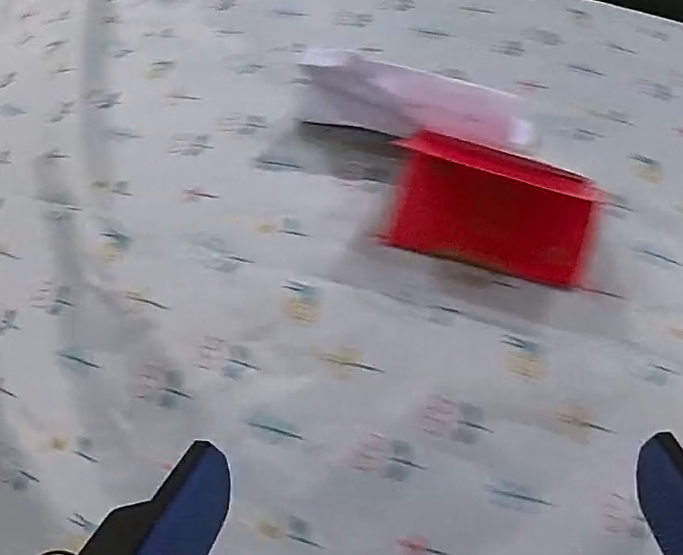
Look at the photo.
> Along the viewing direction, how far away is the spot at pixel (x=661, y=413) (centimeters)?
22.0 centimeters
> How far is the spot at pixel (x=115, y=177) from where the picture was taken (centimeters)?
30.3 centimeters
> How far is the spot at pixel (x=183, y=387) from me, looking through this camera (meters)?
0.242 meters
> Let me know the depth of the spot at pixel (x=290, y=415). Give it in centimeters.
23.4 centimeters
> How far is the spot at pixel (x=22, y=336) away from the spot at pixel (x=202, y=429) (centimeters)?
10.5 centimeters
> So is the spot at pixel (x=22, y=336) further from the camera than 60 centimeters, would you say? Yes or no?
No
